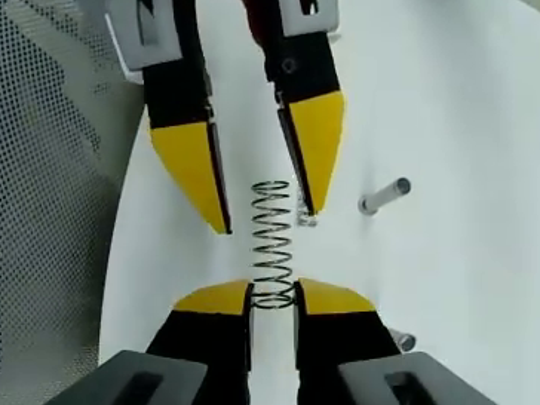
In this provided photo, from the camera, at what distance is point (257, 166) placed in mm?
237

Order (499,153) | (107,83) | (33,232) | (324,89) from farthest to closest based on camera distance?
(499,153) > (107,83) > (33,232) > (324,89)

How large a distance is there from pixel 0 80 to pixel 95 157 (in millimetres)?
109

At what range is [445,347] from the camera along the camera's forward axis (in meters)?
0.22

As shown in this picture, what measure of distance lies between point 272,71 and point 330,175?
1.71 inches

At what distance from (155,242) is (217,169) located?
13.1 cm

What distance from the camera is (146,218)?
0.718 feet

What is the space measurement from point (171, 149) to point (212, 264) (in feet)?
0.42

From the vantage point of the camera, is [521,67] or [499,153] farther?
[521,67]

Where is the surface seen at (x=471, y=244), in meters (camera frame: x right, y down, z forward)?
(0.179, 0.045, 0.241)

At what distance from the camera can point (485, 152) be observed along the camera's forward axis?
0.875 feet

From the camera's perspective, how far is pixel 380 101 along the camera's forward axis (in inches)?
10.37

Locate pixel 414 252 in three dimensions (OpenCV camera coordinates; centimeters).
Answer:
(11.5, 4.4, 23.4)

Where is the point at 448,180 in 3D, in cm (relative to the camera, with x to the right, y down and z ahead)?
(16.2, -1.4, 25.3)

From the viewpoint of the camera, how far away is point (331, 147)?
111mm

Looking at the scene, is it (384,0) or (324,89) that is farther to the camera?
(384,0)

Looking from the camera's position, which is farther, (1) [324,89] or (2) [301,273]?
(2) [301,273]

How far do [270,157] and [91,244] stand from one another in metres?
0.17

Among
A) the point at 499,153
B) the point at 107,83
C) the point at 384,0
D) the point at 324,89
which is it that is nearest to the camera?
the point at 324,89

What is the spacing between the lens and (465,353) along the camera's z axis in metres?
0.22

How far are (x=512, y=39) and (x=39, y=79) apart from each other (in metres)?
0.58

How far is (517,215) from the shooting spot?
0.25 m

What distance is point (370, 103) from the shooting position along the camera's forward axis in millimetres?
262
